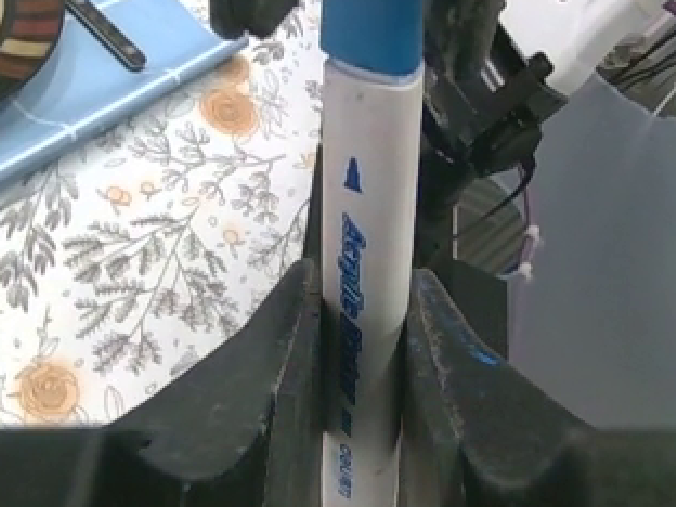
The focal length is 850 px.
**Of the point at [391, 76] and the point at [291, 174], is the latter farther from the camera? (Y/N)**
Y.

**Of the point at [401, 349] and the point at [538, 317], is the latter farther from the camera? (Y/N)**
Y.

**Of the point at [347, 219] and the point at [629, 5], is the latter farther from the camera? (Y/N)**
Y.

